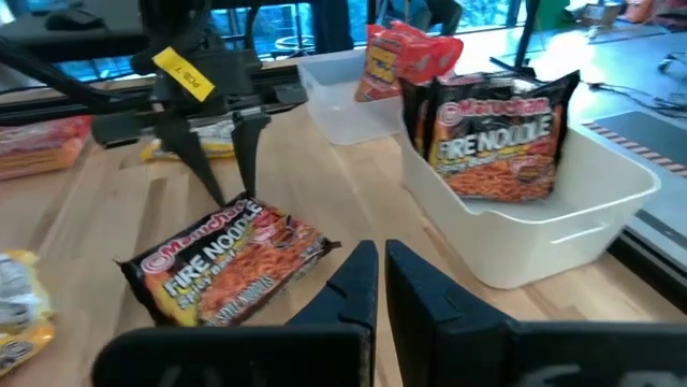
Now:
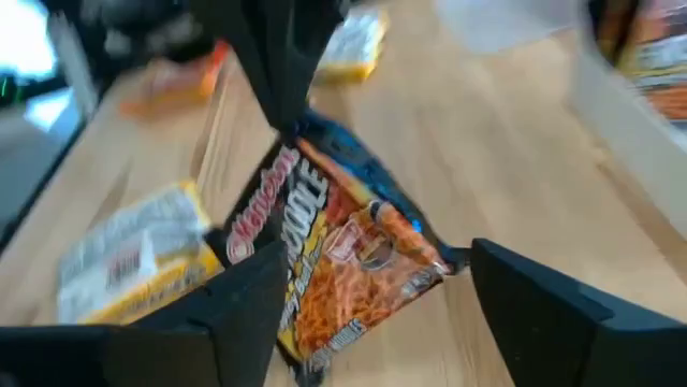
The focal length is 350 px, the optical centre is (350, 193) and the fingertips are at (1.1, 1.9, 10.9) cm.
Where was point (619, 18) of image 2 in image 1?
[422, 125]
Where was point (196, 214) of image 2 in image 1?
[30, 286]
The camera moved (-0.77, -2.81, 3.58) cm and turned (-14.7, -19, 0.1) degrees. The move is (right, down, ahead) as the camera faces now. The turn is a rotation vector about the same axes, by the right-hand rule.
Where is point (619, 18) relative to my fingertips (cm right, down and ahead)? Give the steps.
In image 1: (422, 125)
Lens distortion: too large to triangulate
Depth ≈ 23.6 cm
Right of the camera ≈ 18.4 cm
Down from the camera ≈ -11.9 cm
From the fingertips = (right, down, depth) - fingertips = (18.4, -11.9, 23.6) - (1.1, 1.9, 10.9) = (17.3, -13.8, 12.7) cm
Between the fingers? no
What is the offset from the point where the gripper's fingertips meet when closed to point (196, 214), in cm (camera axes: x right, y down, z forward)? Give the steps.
In image 1: (30, 286)
Lens distortion: small
With the camera's turn undone = (30, 286) rotated by (14.7, 19, -0.1) degrees = (204, 185)
Disparity in y = 185 - 214 = -29 px
Pixels from centre = 185 - 193 = -8 px
Depth = (focal length × move down - pixels from centre × move ahead) / disparity = (350 × (-2.81) - (-8) × 3.58) / (-29) = (-983.5 - (-28.64)) / (-29) = -954.86 / (-29) = 32.9 cm
Right of the camera = (x - centre x) × depth / focal length = (196 - 350) × 32.9 / 350 = -14.5 cm
Down from the camera = (y - centre y) × depth / focal length = (214 - 193) × 32.9 / 350 = 2.0 cm
From the fingertips = (right, down, depth) - fingertips = (-14.5, 2.0, 32.9) - (1.1, 1.9, 10.9) = (-15.6, 0.1, 22.0) cm
Between the fingers? no
